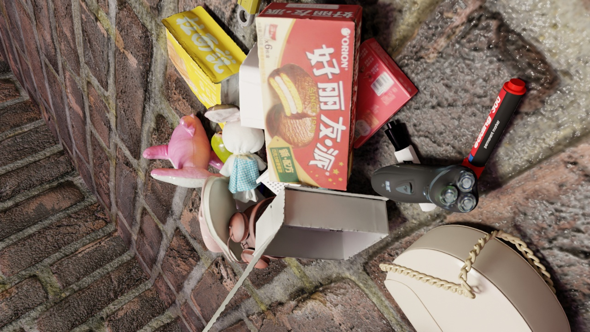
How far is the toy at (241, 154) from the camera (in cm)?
78.3
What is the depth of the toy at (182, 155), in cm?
91.1
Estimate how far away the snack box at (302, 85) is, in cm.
54.1
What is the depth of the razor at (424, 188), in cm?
50.4
